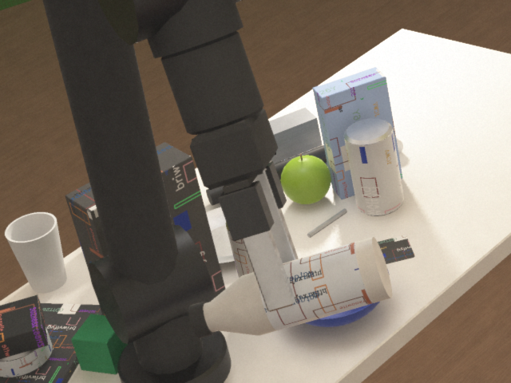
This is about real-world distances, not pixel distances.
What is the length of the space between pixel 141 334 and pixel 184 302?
0.062 metres

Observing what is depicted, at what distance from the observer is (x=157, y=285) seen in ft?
5.323

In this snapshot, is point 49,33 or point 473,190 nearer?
point 473,190

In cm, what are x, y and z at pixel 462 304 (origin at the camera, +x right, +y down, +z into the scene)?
(47.8, 26.1, 328.5)

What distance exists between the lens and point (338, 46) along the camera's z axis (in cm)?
452.2

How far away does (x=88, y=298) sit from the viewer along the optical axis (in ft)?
6.307

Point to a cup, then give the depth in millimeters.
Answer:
[38, 250], 1909 millimeters

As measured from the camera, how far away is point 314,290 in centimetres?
119.3

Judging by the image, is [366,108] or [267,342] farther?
[366,108]

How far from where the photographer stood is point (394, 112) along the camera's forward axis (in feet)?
7.180

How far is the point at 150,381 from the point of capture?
1.688 m

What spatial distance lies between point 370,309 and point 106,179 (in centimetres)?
39.7

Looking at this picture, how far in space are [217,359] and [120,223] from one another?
0.237 m

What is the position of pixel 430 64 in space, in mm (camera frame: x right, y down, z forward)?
(283, -206, 2296)

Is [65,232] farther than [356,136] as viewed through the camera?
Yes

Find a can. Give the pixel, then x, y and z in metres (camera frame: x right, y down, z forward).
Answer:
(374, 167), at (0.159, -0.033, 1.908)

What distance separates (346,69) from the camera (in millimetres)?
2340

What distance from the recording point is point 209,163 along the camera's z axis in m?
1.165

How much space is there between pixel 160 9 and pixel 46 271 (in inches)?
33.99
